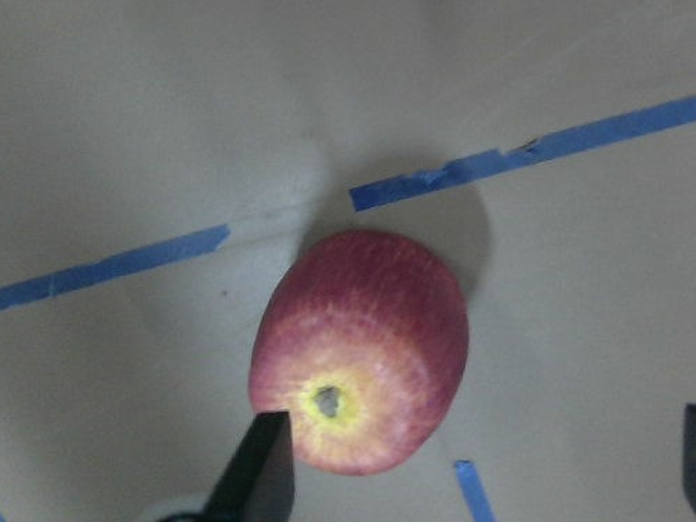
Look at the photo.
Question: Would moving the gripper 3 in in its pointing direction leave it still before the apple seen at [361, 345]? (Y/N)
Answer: N

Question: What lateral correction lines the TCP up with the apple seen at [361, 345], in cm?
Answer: For the apple seen at [361, 345]: 4 cm to the left.

